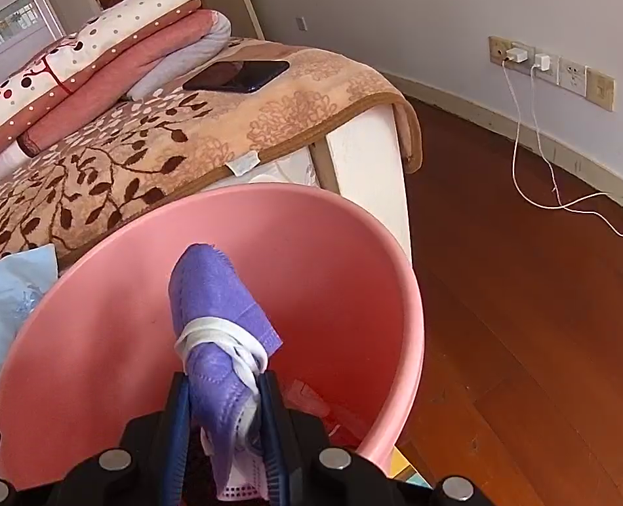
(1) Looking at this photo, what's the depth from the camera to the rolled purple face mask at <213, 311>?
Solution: About 12 centimetres
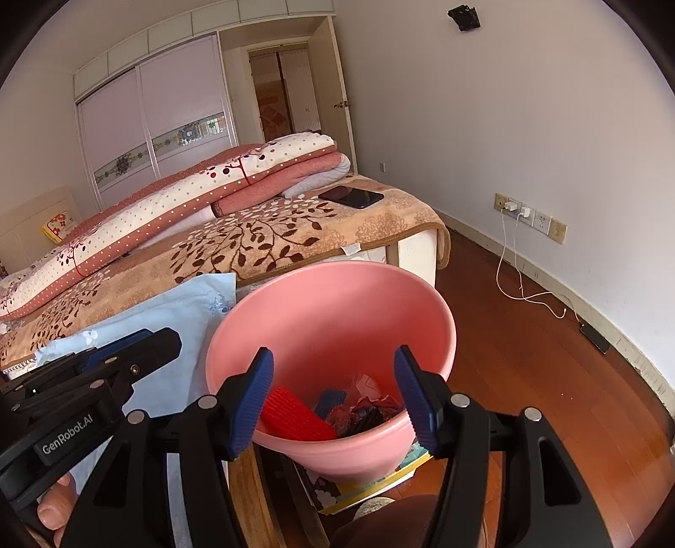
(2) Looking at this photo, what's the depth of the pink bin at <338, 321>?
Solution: About 34 centimetres
